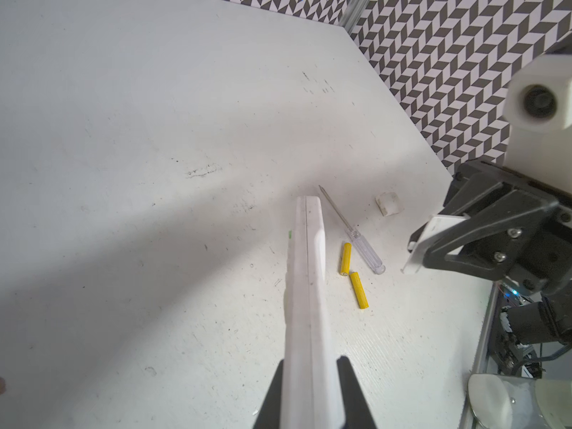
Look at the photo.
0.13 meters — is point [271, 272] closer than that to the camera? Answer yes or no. No.
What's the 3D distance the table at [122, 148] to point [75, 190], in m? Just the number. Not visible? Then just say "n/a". 0.077
